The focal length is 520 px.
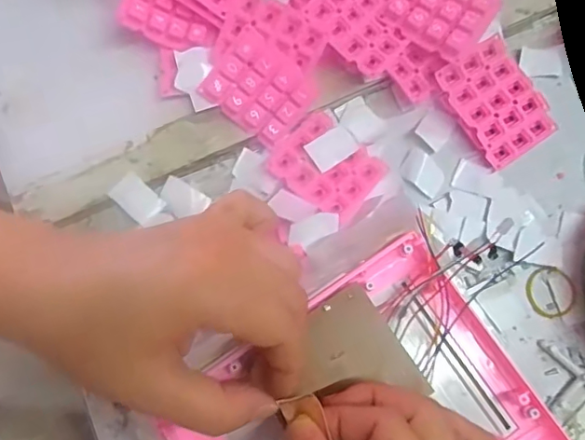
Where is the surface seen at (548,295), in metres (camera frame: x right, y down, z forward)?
(0.153, 0.045, 0.314)

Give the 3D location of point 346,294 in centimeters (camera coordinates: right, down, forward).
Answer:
(2.8, 3.9, 27.5)

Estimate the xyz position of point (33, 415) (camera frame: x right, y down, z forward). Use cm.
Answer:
(-17.6, 13.2, 35.5)

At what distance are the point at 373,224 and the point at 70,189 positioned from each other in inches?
7.14

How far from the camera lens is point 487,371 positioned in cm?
27.4

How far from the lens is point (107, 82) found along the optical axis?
33.8 centimetres

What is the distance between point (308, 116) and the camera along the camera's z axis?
32.5 centimetres

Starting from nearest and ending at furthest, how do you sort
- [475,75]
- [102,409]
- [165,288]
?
[165,288]
[102,409]
[475,75]

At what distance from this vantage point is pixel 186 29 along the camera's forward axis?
32.5 centimetres

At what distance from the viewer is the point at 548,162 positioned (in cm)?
33.4

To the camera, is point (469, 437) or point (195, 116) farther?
point (195, 116)

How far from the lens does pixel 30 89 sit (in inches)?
13.21

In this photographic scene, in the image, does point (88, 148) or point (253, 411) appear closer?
point (253, 411)

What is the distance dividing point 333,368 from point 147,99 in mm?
200

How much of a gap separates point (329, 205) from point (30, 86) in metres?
0.206

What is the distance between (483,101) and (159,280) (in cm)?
23.1

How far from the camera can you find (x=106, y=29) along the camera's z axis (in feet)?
1.132

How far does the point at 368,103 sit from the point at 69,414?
292 mm

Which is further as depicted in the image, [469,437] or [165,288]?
[469,437]

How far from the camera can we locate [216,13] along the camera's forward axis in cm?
31.7

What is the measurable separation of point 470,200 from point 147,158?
201 millimetres

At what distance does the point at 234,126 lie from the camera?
326 mm

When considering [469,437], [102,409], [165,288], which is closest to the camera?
[165,288]
